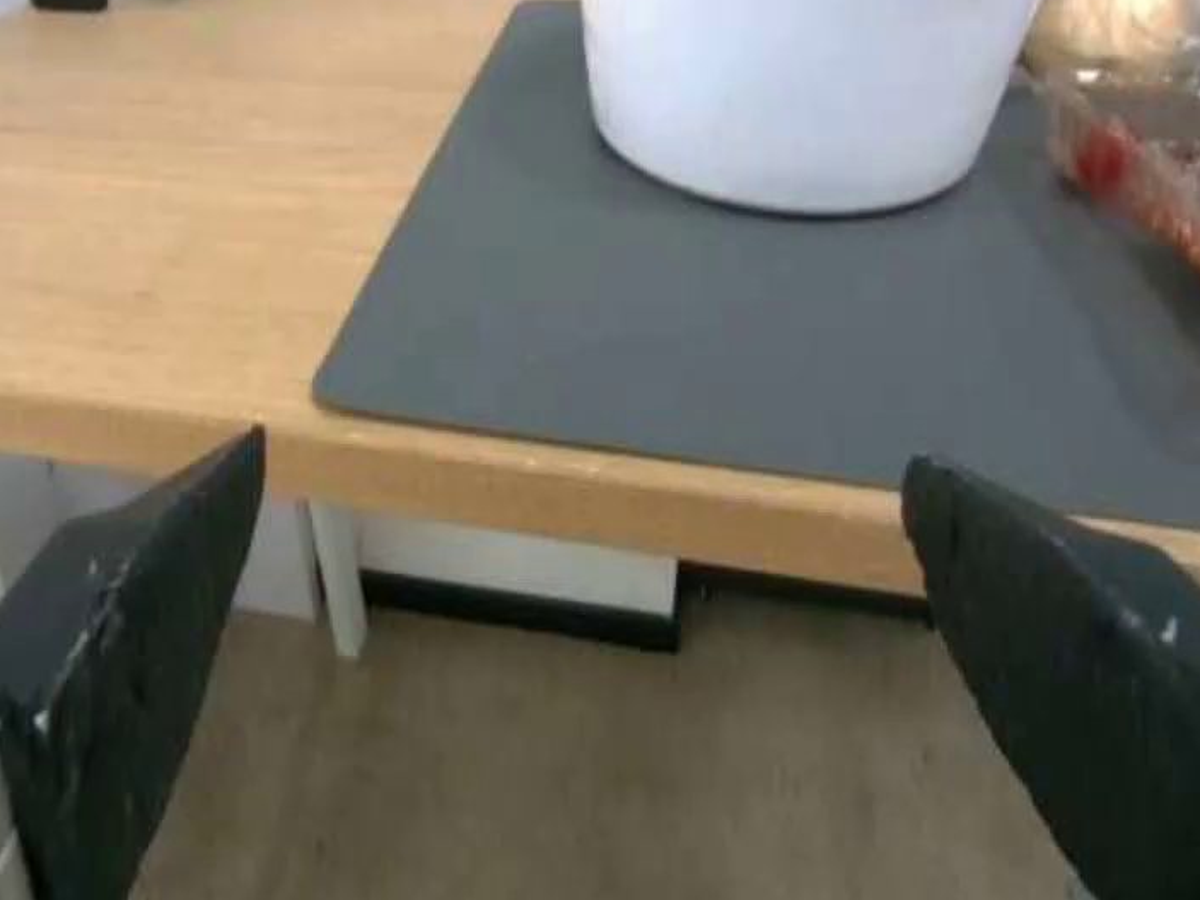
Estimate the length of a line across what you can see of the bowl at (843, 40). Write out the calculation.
True span ≈ 18.1 cm
Endpoints: (582, 40), (1023, 40)
Apparent span = 1023 - 582 = 441 px
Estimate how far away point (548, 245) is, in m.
0.346
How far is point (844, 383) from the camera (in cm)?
28.1
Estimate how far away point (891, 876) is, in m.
1.010
